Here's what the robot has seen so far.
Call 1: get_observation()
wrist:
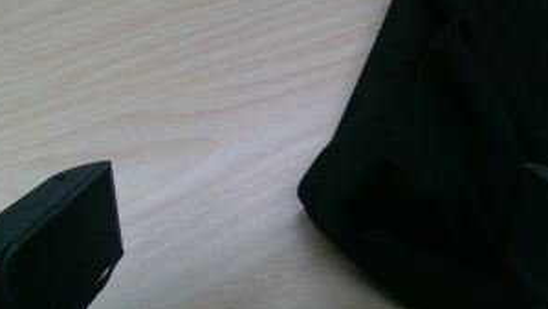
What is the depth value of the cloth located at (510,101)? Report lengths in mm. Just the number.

164

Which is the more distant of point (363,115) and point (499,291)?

point (363,115)

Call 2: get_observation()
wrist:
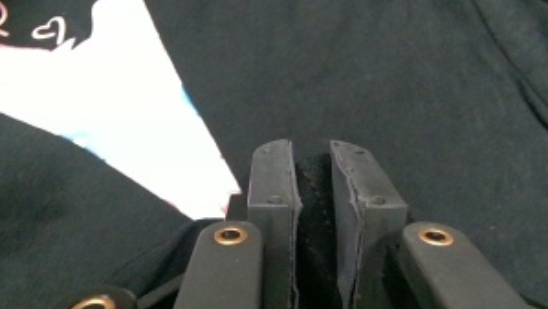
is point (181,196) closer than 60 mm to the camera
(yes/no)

no

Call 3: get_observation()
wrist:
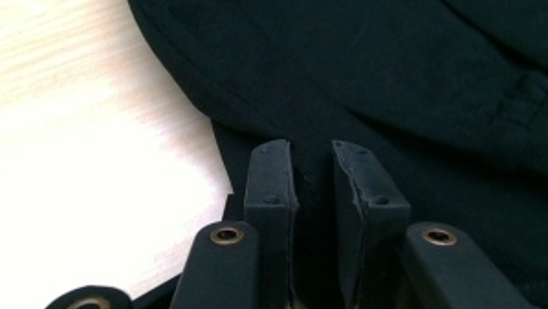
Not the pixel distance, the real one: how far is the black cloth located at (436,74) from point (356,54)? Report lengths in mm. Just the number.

35

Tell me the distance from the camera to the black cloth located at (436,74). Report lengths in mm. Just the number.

165

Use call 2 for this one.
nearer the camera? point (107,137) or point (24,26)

point (107,137)

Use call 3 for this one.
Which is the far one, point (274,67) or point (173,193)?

point (274,67)

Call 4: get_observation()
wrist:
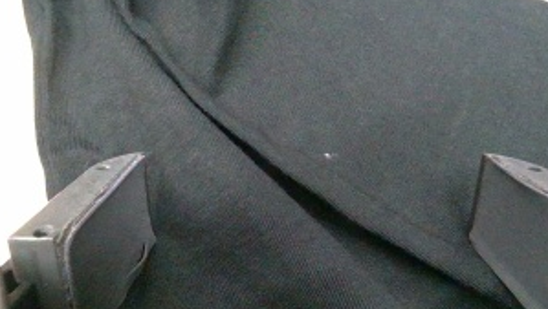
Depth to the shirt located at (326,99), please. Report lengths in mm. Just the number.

116

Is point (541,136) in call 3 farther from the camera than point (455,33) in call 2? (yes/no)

no

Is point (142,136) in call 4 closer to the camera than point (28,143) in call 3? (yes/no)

yes

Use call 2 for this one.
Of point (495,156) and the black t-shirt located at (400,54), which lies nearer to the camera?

point (495,156)

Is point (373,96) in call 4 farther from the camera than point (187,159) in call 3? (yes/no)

no

